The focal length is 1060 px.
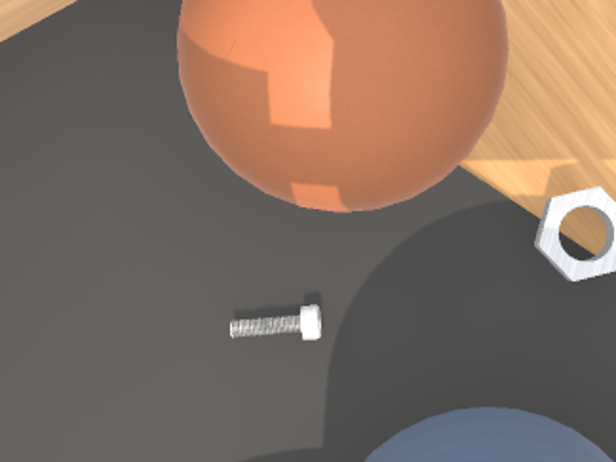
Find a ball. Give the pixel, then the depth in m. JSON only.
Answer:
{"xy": [343, 46], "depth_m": 0.183}

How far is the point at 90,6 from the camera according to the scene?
256 millimetres

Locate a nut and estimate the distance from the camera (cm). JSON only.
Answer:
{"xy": [611, 246], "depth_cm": 23.3}

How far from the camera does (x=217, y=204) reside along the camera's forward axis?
25.2 cm

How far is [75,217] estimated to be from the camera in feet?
0.84

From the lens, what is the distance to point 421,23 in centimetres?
18.5

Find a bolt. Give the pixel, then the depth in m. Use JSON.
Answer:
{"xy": [282, 324], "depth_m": 0.245}

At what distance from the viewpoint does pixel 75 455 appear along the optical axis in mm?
256

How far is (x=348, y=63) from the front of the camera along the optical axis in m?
0.18

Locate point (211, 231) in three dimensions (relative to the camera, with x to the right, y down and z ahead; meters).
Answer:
(-0.022, 0.000, 0.252)

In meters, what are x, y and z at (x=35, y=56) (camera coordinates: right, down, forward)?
(-0.064, -0.041, 0.257)

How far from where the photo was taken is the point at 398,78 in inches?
7.29

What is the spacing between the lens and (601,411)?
24.3cm

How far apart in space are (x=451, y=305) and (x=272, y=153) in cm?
7.2
